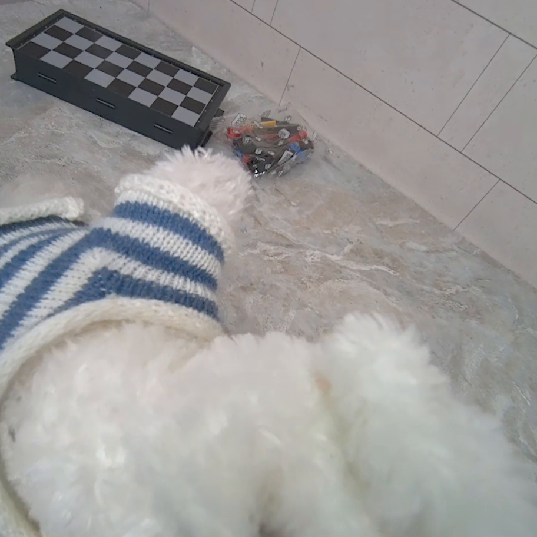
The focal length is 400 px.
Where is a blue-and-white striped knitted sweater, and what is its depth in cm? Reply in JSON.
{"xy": [25, 275], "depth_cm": 12.3}
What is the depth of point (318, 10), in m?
0.556
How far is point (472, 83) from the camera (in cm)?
49.3
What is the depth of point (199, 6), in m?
0.658
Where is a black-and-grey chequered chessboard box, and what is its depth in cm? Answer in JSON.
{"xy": [80, 62], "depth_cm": 48.3}
